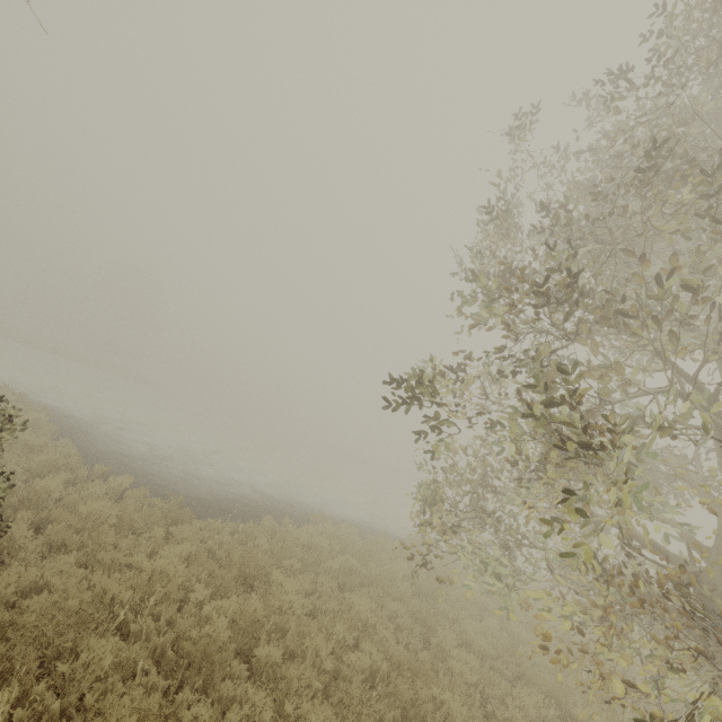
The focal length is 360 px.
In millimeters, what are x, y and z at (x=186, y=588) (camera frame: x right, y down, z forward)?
(-3097, 4039, 6414)

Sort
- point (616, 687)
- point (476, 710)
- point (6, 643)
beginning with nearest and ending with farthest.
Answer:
point (616, 687)
point (6, 643)
point (476, 710)

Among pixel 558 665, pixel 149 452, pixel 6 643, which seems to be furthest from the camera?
pixel 149 452

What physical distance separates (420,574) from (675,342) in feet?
32.0

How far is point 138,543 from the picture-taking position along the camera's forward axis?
7.25 metres

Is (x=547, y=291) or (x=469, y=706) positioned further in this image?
(x=469, y=706)

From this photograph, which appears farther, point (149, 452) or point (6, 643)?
point (149, 452)

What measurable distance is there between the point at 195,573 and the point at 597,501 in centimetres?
695

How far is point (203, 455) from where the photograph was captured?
63.9 ft

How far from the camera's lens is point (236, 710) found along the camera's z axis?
4031 millimetres

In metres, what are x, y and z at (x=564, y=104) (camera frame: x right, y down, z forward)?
(4.99, -6.29, 8.85)

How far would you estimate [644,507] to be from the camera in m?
4.05

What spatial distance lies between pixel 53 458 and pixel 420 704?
9941 millimetres

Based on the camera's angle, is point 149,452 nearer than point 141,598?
No

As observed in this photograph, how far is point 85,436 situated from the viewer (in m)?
14.3

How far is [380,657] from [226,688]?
271 cm

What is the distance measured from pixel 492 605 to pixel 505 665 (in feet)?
9.23

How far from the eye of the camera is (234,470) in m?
18.3

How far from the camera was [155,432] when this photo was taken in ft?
67.7

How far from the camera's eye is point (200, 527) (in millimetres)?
9234

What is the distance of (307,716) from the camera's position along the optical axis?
13.6 ft
